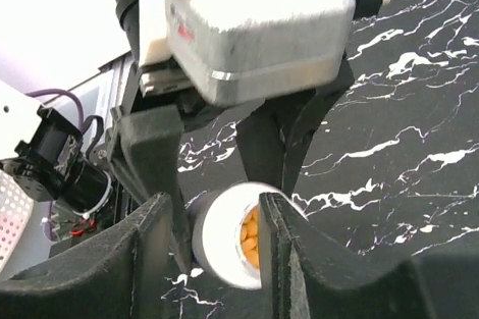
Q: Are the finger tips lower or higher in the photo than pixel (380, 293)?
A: higher
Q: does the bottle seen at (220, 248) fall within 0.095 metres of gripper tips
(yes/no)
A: yes
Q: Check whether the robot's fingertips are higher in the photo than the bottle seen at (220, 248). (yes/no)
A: yes
